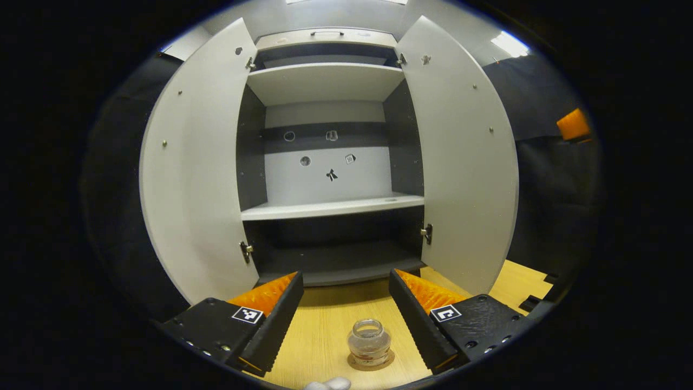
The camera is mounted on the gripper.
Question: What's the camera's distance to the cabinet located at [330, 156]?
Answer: 60.5 centimetres, roughly.

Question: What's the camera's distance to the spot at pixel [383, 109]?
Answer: 61.5 centimetres, roughly.

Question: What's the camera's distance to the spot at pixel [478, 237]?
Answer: 22.8 centimetres, roughly.

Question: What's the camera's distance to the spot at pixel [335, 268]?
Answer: 42.1 centimetres, roughly.

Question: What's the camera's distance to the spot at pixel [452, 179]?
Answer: 29.5 centimetres, roughly.

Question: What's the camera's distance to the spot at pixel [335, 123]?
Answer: 59.4 centimetres, roughly.

